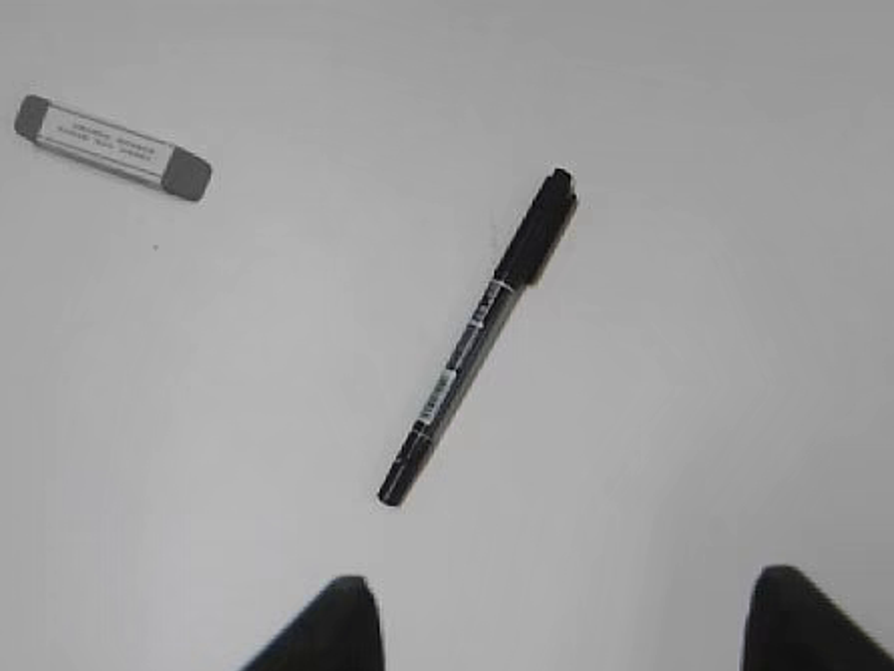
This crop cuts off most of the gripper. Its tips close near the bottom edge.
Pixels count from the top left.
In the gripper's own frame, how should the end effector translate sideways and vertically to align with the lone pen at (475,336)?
Left 3.0 cm / down 3.9 cm.
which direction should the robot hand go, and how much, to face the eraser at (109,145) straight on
Left 15.7 cm / up 2.4 cm.
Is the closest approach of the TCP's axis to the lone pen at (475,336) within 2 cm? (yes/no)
No.
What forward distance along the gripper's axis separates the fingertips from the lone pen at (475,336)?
24.3 cm.
